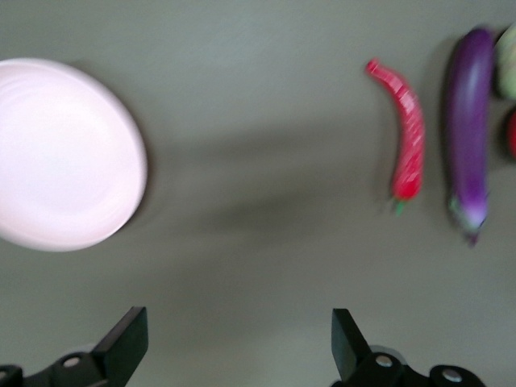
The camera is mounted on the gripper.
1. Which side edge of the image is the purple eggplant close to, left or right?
right
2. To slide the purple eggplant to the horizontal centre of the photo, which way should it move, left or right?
left
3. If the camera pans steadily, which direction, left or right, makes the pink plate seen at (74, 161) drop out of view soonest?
right
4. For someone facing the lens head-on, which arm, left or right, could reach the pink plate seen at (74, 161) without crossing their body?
right
